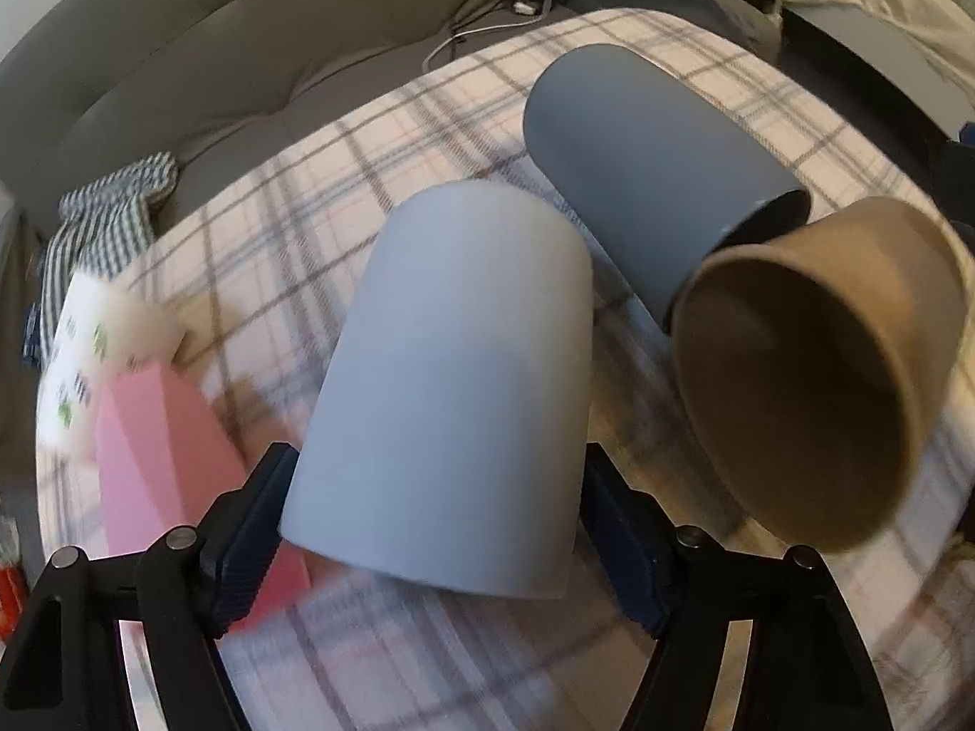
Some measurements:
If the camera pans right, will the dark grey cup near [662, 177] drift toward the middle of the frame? yes
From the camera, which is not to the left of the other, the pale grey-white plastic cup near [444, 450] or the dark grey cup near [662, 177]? the dark grey cup
